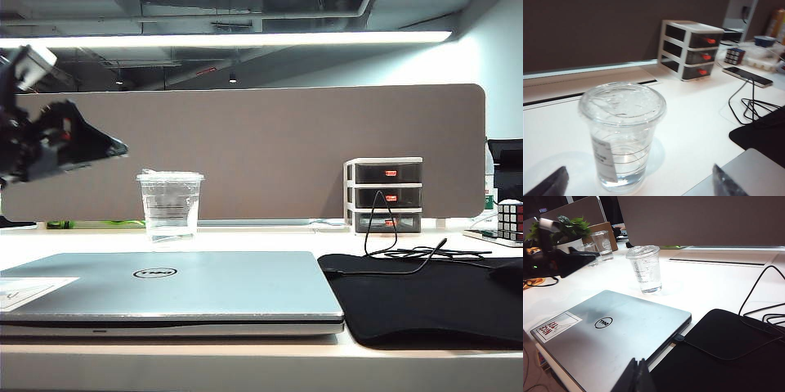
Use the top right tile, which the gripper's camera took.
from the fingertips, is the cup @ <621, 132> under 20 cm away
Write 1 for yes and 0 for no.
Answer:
1
